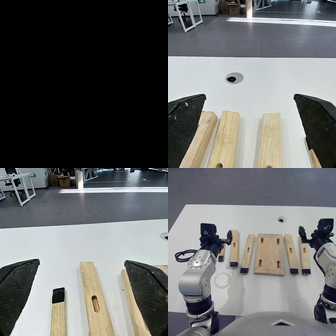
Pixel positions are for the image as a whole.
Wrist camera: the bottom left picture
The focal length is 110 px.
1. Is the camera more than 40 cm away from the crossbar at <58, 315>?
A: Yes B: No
B
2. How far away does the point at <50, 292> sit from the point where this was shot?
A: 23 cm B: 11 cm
A
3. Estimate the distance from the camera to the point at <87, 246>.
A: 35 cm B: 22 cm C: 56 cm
A
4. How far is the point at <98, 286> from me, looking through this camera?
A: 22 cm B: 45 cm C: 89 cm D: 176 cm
A
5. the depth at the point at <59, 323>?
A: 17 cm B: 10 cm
A
